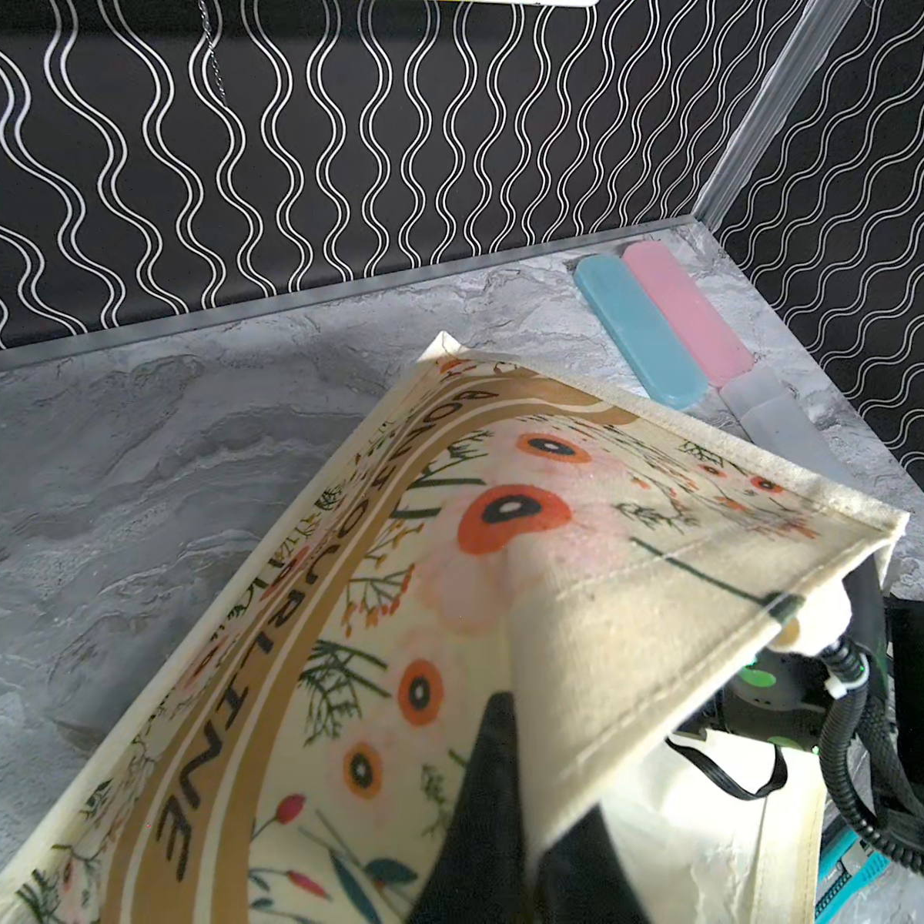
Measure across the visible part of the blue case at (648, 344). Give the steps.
True size ≈ 22.0 cm
Edges: (588, 257), (691, 406)
Apparent size = √((691 − 588)² + (406 − 257)²) = 181 px
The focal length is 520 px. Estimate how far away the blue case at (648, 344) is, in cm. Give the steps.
Distance from the camera = focal length × true size ÷ apparent size = 520 × 22.0 ÷ 181 = 63.2 cm
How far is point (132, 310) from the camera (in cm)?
48.1
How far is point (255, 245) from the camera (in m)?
0.49
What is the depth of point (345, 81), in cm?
42.2
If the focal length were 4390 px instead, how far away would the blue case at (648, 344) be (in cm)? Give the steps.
Distance from the camera = focal length × true size ÷ apparent size = 4390 × 22.0 ÷ 181 = 533.6 cm
